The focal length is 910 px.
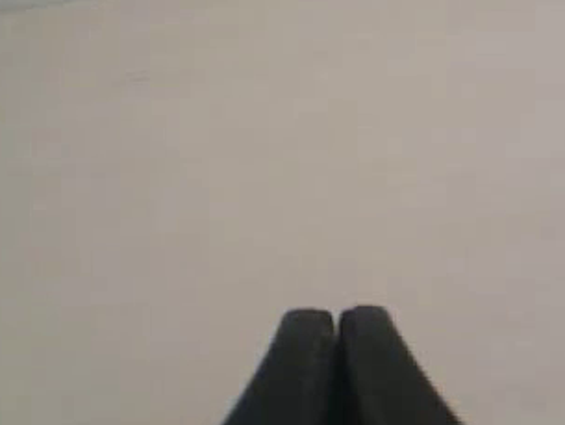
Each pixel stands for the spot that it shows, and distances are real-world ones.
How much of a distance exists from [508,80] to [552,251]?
0.147 metres

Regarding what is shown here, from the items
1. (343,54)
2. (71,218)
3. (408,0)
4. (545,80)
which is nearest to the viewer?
(71,218)

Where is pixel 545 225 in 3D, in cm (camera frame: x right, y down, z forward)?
(11.8, 0.6, 40.9)

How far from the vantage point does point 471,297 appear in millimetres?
380

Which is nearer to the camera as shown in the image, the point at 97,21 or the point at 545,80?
the point at 545,80

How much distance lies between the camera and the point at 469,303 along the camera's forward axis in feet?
1.240

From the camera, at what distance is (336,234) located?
1.388 feet

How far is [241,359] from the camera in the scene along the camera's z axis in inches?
14.60

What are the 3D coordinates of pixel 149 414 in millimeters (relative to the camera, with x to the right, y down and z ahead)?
(-50, 75, 356)

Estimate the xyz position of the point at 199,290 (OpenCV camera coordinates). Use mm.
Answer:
(-36, 34, 406)

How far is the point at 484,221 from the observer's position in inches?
16.37

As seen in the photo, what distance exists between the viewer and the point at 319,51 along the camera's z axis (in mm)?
568

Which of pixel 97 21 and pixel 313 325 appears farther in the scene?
pixel 97 21

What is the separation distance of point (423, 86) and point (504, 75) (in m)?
0.047

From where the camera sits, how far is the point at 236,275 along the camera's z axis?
1.347ft

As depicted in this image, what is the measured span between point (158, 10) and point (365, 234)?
30.1cm

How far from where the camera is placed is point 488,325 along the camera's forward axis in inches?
14.43

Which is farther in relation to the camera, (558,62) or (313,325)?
(558,62)

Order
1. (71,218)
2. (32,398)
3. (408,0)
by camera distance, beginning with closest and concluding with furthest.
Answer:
1. (32,398)
2. (71,218)
3. (408,0)

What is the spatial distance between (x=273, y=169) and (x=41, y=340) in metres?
0.143

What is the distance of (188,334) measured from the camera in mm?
386

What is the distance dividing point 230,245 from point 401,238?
7.9cm
